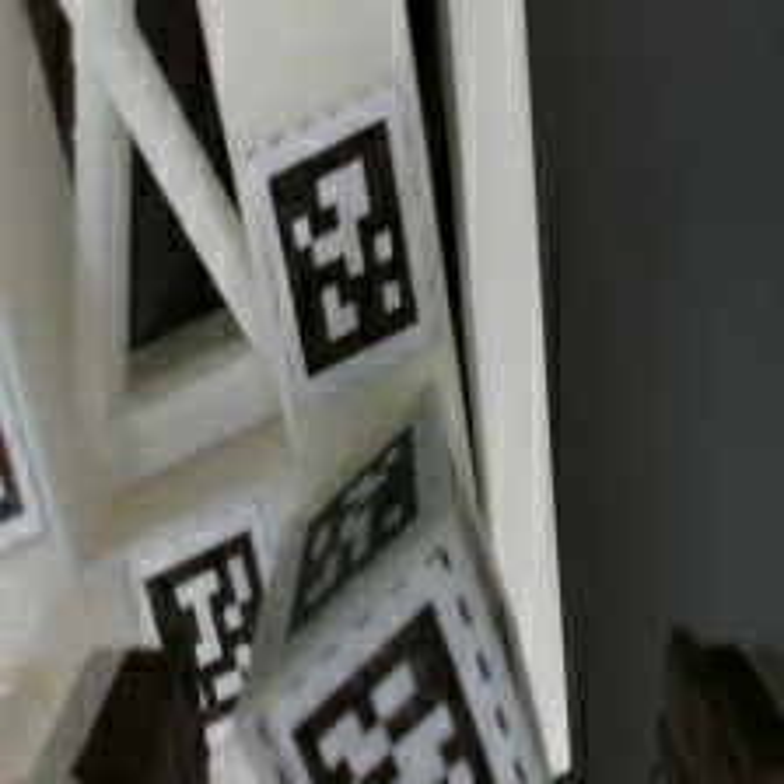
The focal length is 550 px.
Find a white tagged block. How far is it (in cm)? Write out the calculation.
Position in the image: (341, 239)
Endpoints: (272, 256), (417, 233)
Apparent size = sqrt((417 - 272)^2 + (256 - 233)^2) = 147 px
Actual size: about 2.6 cm
Distance = focal length * actual size / apparent size = 550 * 2.6 / 147 = 9.7 cm
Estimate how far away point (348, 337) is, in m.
0.103
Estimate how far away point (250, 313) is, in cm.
11.1
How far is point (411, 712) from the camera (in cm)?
7.3
